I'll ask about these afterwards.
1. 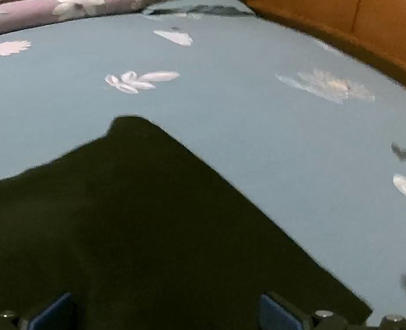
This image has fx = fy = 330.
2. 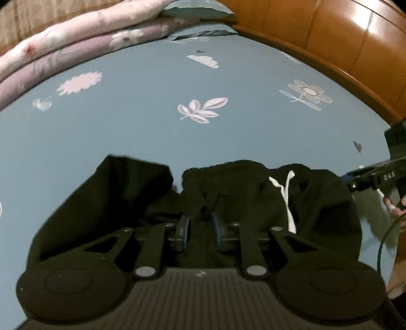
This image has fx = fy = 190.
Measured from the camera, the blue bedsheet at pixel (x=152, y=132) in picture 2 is 0.309 metres away.
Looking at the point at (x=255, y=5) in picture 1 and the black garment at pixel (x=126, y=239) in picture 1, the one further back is the point at (x=255, y=5) in picture 1.
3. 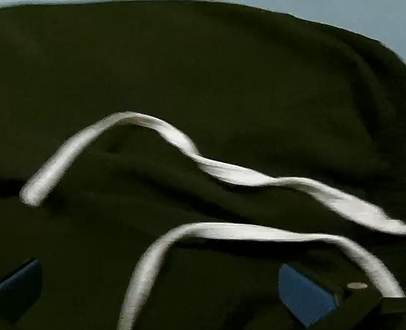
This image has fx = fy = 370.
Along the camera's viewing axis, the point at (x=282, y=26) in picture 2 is 0.678 metres out.
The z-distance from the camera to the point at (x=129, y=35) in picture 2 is 0.615 metres.
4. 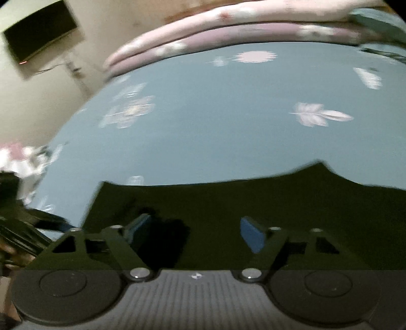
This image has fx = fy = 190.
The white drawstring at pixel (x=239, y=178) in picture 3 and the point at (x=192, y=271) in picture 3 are 0.052 metres apart.
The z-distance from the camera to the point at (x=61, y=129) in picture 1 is 0.340 metres.
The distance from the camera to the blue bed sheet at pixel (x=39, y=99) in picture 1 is 0.398 metres.
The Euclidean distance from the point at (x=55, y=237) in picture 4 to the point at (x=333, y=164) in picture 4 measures 0.594 metres.
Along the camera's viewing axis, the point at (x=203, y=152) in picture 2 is 0.291 metres out.
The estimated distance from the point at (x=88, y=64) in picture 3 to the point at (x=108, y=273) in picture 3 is 0.196 metres.
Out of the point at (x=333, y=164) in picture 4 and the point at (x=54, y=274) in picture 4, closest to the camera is the point at (x=54, y=274) in picture 4.
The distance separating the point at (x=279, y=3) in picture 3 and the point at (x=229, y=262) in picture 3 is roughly 0.239 metres.
